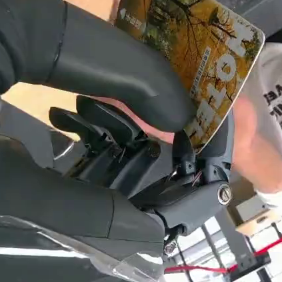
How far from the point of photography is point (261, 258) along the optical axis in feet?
9.402

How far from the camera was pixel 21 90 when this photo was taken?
0.557 metres

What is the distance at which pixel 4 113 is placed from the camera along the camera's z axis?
1357 mm

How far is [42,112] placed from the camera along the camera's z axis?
61.1cm
